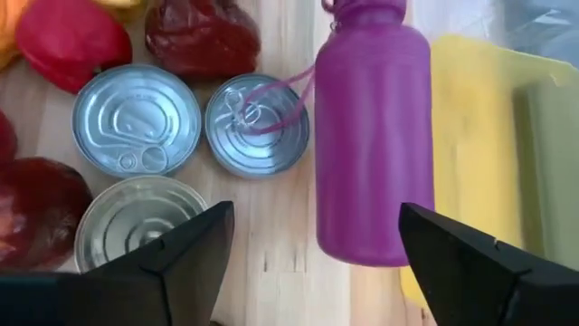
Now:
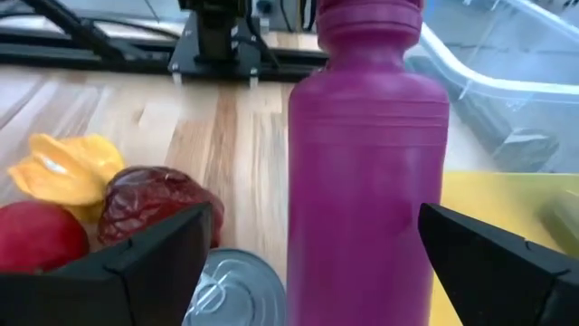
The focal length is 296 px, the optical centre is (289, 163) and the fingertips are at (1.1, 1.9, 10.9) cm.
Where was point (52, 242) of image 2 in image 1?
[107, 43]
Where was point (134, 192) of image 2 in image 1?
[187, 6]
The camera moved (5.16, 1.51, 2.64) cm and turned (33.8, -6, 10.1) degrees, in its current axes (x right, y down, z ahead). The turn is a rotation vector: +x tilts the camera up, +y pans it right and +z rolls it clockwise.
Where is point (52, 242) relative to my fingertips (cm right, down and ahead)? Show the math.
In image 1: (107, 43)
Lens distortion: small
Without the rotation = (107, 43) rotated by (-33.8, 6, -10.1) degrees = (150, 254)
Shift in x = 150 - 52 = 98 px
Pixels from centre = 150 - 289 = -139 px
Depth = (focal length * move right - pixels from centre * move ahead) / shift = (296 * 5.16 - (-139) * 2.64) / 98 = (1527.36 - (-366.96)) / 98 = 1894.32 / 98 = 19.3 cm
Right of the camera: about -15.7 cm
Down from the camera: about 5.2 cm
From the fingertips = (right, down, depth) - fingertips = (-15.7, 5.2, 19.3) - (1.1, 1.9, 10.9) = (-16.8, 3.3, 8.4) cm
If I closed now, would that point be between the fingertips? no
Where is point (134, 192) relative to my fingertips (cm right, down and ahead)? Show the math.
In image 1: (187, 6)
Lens distortion: small
Without the rotation = (187, 6) rotated by (-33.8, 6, -10.1) degrees = (221, 209)
Shift in x = 221 - 134 = 87 px
Pixels from centre = 221 - 289 = -68 px
Depth = (focal length * move right - pixels from centre * move ahead) / shift = (296 * 5.16 - (-68) * 2.64) / 87 = (1527.36 - (-179.52)) / 87 = 1706.88 / 87 = 19.6 cm
Right of the camera = (x - centre x) * depth / focal length = (134 - 289) * 19.6 / 296 = -10.3 cm
Down from the camera = (y - centre y) * depth / focal length = (192 - 163) * 19.6 / 296 = 1.9 cm
From the fingertips = (right, down, depth) - fingertips = (-10.3, 1.9, 19.6) - (1.1, 1.9, 10.9) = (-11.4, 0.0, 8.7) cm
If I closed now, would that point be between the fingertips? no
